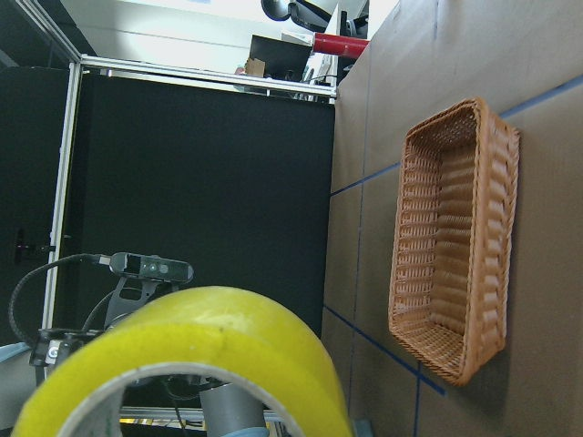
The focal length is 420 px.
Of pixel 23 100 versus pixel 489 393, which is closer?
pixel 489 393

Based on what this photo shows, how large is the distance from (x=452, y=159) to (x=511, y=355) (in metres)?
0.30

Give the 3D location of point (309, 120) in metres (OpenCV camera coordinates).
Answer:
(0.061, -0.355, 1.546)

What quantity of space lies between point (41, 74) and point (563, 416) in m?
1.67

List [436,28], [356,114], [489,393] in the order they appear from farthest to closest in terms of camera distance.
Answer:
[356,114] > [436,28] > [489,393]

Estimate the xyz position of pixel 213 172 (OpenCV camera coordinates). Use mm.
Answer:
(-280, -159, 1495)

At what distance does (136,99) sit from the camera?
147.8 centimetres

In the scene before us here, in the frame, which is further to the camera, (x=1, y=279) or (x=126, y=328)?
(x=1, y=279)

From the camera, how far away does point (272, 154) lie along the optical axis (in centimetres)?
152.3

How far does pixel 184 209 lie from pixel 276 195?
328mm

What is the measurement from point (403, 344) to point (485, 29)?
0.48 meters

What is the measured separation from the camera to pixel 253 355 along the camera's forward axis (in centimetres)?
10.6

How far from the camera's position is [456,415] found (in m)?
0.60

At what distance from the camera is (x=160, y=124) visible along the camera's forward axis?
148.3 cm

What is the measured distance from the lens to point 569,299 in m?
0.41

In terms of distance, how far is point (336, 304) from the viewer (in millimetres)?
1314

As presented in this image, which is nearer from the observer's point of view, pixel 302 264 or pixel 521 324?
pixel 521 324

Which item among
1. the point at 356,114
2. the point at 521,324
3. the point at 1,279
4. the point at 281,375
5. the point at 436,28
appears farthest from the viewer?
the point at 1,279

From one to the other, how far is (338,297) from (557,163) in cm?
92.4

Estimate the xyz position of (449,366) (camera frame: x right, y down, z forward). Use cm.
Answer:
(19.6, 18.7, 52.6)

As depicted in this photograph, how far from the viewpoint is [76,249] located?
143.2cm

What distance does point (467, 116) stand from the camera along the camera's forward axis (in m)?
0.53

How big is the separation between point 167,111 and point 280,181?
0.47 meters
